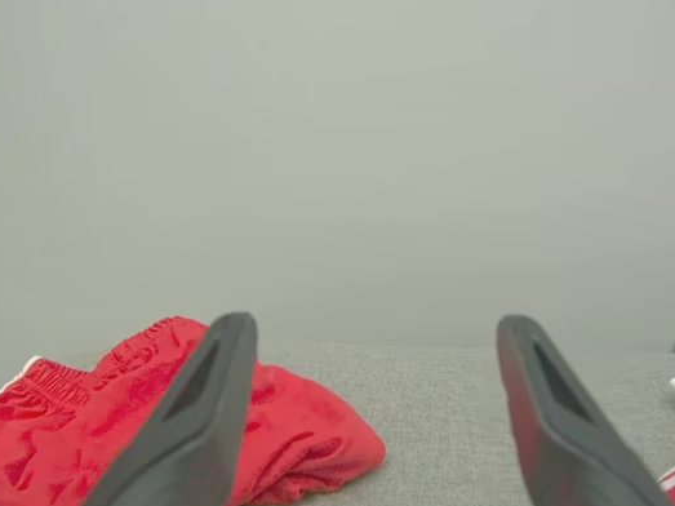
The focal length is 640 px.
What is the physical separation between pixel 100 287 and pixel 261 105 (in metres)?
0.33

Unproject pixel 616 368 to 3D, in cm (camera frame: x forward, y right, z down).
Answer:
(41.3, 19.1, 7.9)

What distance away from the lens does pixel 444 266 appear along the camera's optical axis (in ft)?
2.42

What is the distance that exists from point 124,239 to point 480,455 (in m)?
0.61

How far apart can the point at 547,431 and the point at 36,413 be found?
39.2 cm

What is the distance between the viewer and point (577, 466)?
0.237 ft

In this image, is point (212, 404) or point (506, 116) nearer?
point (212, 404)

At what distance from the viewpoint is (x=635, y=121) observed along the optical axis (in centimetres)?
64.0

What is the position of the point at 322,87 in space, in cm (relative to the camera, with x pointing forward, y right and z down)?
(69.7, -1.4, -17.8)

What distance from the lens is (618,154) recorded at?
654 millimetres

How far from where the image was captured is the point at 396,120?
69.3 cm

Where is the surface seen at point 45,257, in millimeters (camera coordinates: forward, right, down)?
(848, -371, 7)

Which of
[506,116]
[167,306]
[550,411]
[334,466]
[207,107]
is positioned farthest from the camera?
[167,306]

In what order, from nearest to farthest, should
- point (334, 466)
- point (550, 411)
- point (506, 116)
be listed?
point (550, 411) → point (334, 466) → point (506, 116)

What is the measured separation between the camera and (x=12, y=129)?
0.79 m

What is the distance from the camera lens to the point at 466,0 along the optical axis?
0.64 meters

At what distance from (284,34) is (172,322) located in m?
0.40

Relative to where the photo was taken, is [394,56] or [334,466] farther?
[394,56]

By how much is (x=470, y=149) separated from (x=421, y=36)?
0.13 meters

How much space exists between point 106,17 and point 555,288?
0.58 meters

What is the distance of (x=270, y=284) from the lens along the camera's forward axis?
79.4 centimetres

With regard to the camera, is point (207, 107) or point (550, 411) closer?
point (550, 411)

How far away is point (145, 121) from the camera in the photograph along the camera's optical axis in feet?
2.47
